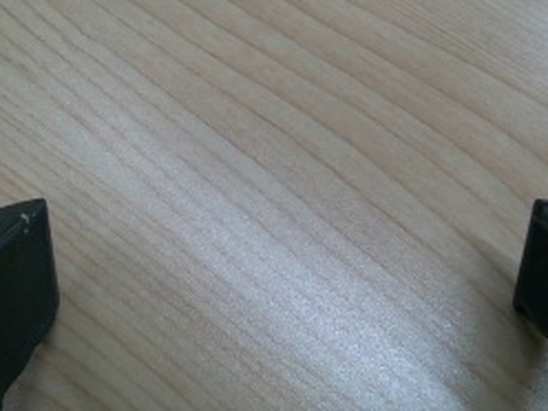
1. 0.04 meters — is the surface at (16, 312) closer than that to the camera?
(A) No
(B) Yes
(A) No
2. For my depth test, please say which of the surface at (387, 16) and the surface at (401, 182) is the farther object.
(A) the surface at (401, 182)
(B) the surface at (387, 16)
(B) the surface at (387, 16)
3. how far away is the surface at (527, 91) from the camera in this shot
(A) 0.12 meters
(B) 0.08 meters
(A) 0.12 meters
